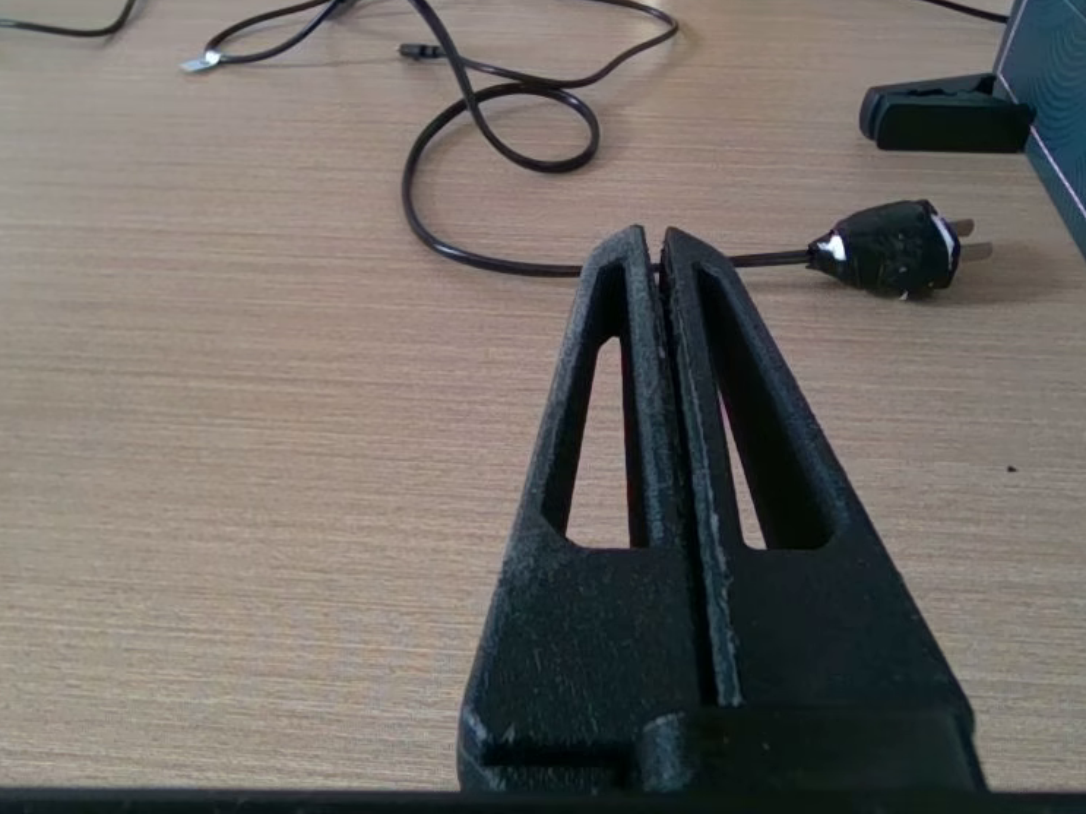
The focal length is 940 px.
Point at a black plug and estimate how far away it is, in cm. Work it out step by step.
Pixel: (893, 253)
Edges: (899, 202), (899, 297)
Size in pixels = 297 - 202 = 95 px
Physical size ≈ 3.1 cm
Distance = focal length * physical size / size in pixels = 940 * 3.1 / 95 = 30.7 cm
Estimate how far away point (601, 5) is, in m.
0.474
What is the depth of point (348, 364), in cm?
27.6
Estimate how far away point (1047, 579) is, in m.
0.224
